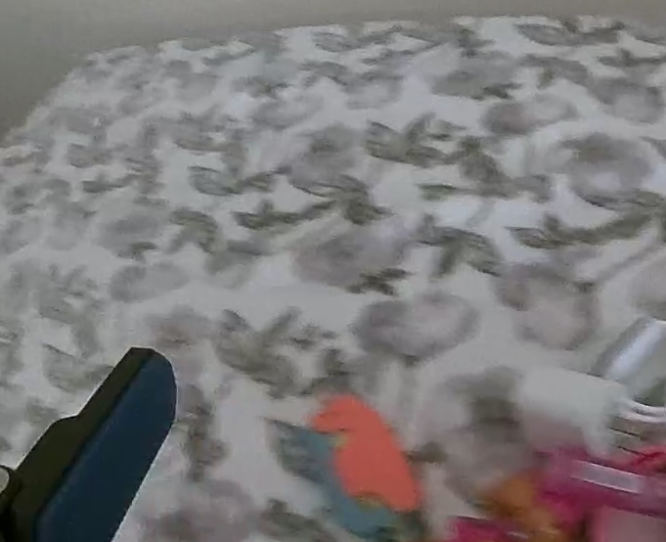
depth from camera for point column 258, row 48
Report lengths in m. Leave out the unit.
=> 0.615
What's the difference between how far point column 138, row 147 is and how far point column 510, row 328 is from the camera? Report lengths in m. Leave out the unit.
=> 0.254
Along the viewing direction, how far away is point column 637, row 234? Report lengths in m. Leave out the unit.
=> 0.313
Compute the depth of point column 144, row 220 in camera coordinates. Report lengths in m. Leave out the unit.
=> 0.483
How far would I have to move to get from point column 144, row 220 to point column 69, row 371 in a straight line? Report lengths in m. Leave out the unit.
=> 0.144
Find the depth of point column 69, row 371. Report lengths in m. Leave out the unit.
=> 0.401
Judging from the image, how far is point column 637, row 234 from point column 510, row 328? Report lengths in m. Leave out the unit.
=> 0.094
